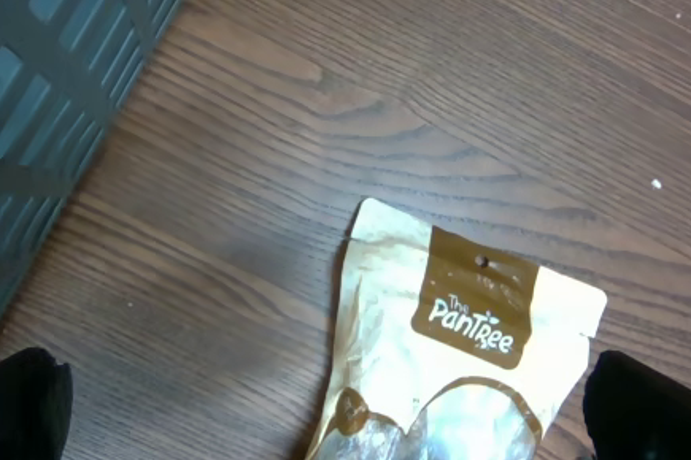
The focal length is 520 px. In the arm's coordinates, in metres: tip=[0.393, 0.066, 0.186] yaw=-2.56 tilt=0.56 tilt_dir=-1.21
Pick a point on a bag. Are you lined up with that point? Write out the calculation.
Bag: pixel (475, 340)
Spot straight below the gripper: (261, 288)
Offset right in the picture ~ 0.114 m
Offset up in the picture ~ -0.026 m
Picture right, in the arm's axes = (cos(yaw), sin(yaw)) = (cos(-2.56), sin(-2.56)) = (-0.836, -0.549)
Picture up, in the arm's axes = (-sin(yaw), cos(yaw)) = (0.549, -0.836)
Move = offset right * picture right + offset up * picture up = 0.114 * (-0.836, -0.549) + (-0.026) * (0.549, -0.836) = (-0.110, -0.041) m
New position = tip + move = (0.393, 0.066) + (-0.110, -0.041) = (0.283, 0.025) m
Distance to move = sqrt((-0.110)**2 + (-0.041)**2) = 0.117 m
Lined up (within 0.02 m)? 0.117 >= 0.02, so no
